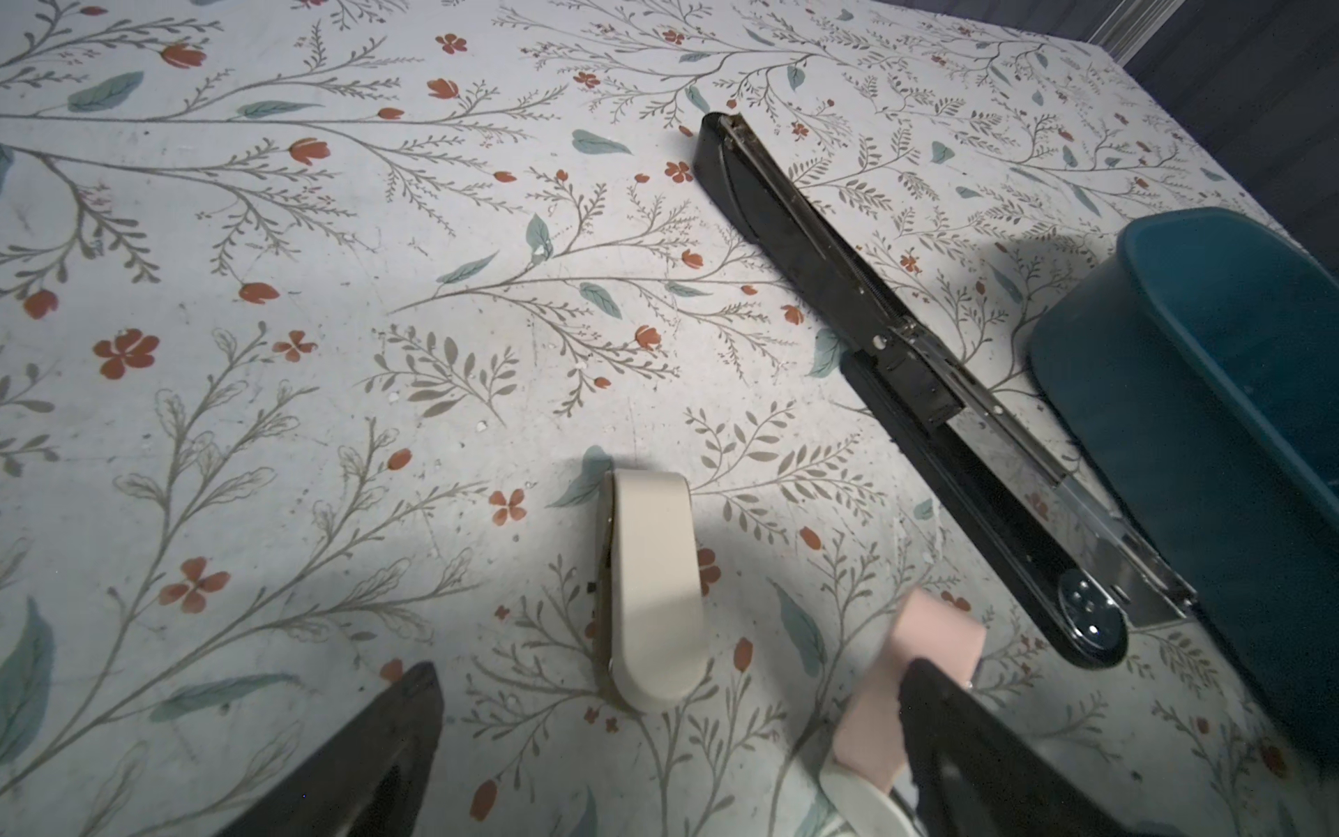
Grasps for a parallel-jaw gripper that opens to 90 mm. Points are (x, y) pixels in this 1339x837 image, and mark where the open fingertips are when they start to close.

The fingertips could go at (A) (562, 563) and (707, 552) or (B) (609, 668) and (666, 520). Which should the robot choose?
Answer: A

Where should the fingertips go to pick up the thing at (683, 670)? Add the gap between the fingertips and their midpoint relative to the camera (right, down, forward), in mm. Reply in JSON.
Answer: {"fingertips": [[566, 589], [709, 587]], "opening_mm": 46, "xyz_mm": [-10, 50, 148]}

